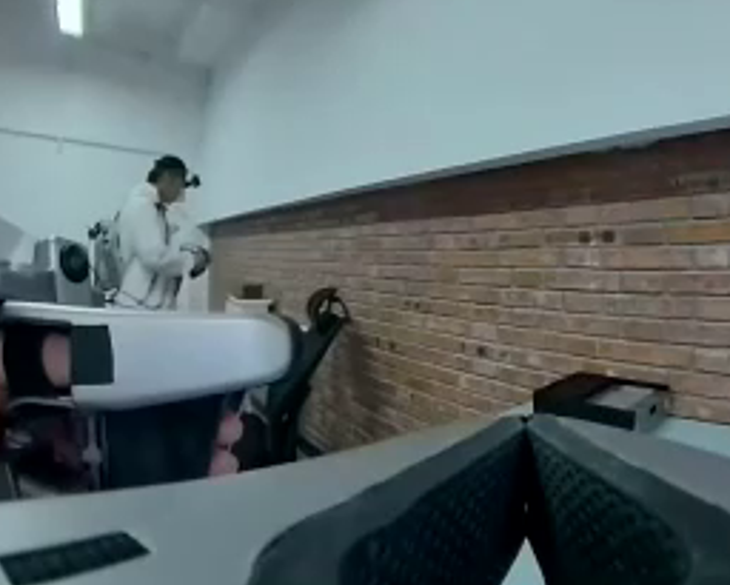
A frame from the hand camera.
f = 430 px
Measured from the camera, the surface at (634, 343) is 35.6 inches away.
Relative to the camera, the surface at (651, 52) sits at a depth of 26.5 inches.
Between the surface at (651, 52) and the surface at (517, 281), the distance is 29.3 inches.
The photo places the surface at (491, 312) at a depth of 51.9 inches.
Comparing the surface at (517, 281) and the surface at (229, 363), the more distant object is the surface at (517, 281).
